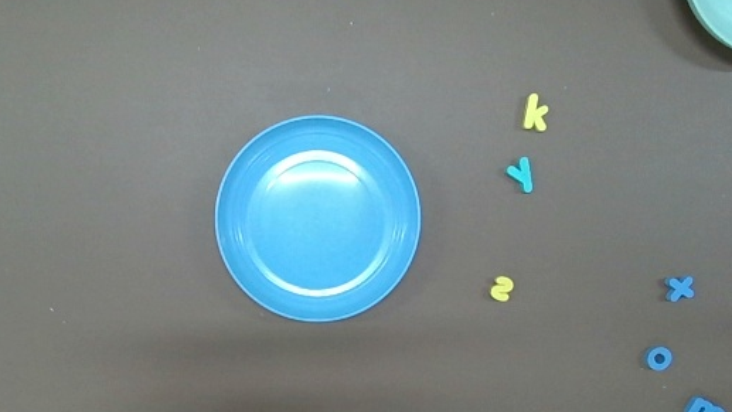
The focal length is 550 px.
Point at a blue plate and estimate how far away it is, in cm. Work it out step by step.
Pixel: (317, 208)
Edges: (215, 218), (419, 218)
Size in the image = 419 - 215 = 204 px
True size ≈ 19.6 cm
Depth = focal length * true size / size in the image = 550 * 19.6 / 204 = 52.8 cm
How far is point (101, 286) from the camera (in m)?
0.563
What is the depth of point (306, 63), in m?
0.534
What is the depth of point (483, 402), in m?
0.574
